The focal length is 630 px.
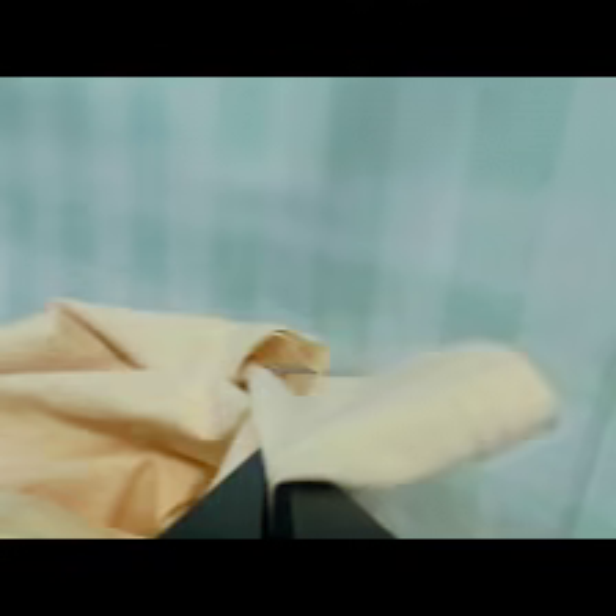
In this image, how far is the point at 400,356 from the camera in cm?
34.1

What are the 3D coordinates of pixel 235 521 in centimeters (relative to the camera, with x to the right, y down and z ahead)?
(-0.7, 4.0, 13.9)

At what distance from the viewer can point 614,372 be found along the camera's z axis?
281 millimetres

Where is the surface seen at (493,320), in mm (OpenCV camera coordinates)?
(110, -11, 307)

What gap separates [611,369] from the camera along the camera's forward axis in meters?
0.282

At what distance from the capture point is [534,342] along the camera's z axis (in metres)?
0.298

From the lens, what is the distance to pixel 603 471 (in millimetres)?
291

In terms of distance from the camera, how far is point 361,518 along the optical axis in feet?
0.459

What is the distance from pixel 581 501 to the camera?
11.76 inches

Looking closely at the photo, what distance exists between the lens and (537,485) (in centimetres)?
31.0

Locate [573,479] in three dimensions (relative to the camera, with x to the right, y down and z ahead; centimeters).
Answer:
(14.5, 6.5, 30.0)

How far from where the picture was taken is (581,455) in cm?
29.6
